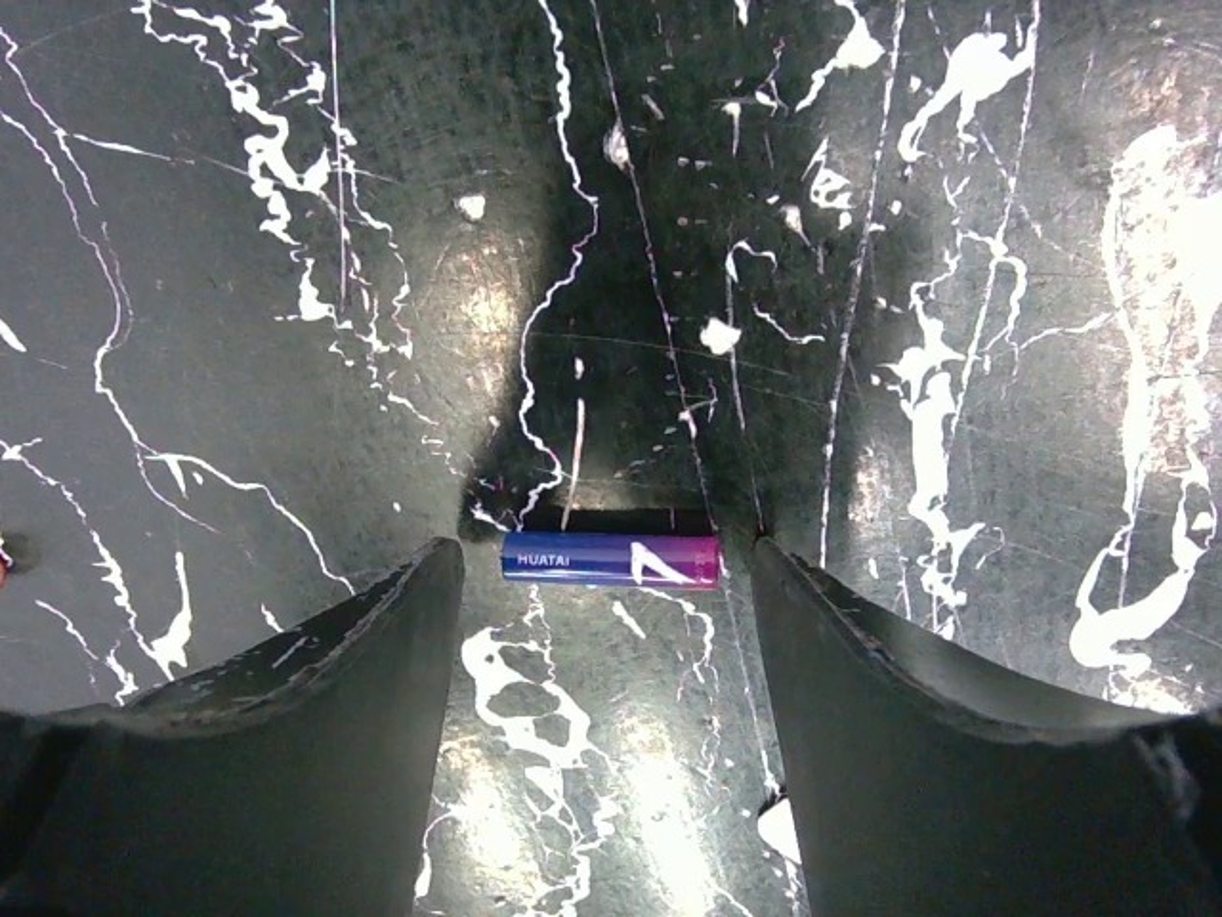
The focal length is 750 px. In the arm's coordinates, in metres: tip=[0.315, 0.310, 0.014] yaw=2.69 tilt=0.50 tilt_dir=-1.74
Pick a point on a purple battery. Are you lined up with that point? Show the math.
Purple battery: pixel (669, 562)
Spot straight below the gripper: (609, 564)
Error right in the image: about 0.012 m
Error up in the image: about 0.003 m
Image right, in the arm's axes = (cos(yaw), sin(yaw)) = (cos(2.69), sin(2.69)) = (-0.900, 0.436)
Image up, in the arm's axes = (-sin(yaw), cos(yaw)) = (-0.436, -0.900)
Move = error right * image right + error up * image up = 0.012 * (-0.900, 0.436) + 0.003 * (-0.436, -0.900) = (-0.012, 0.003) m
New position = tip + move = (0.315, 0.310) + (-0.012, 0.003) = (0.303, 0.313) m
Length of the move = sqrt((-0.012)^2 + 0.003^2) = 0.012 m
Lined up (within 0.02 m)? 0.012 < 0.02, so yes
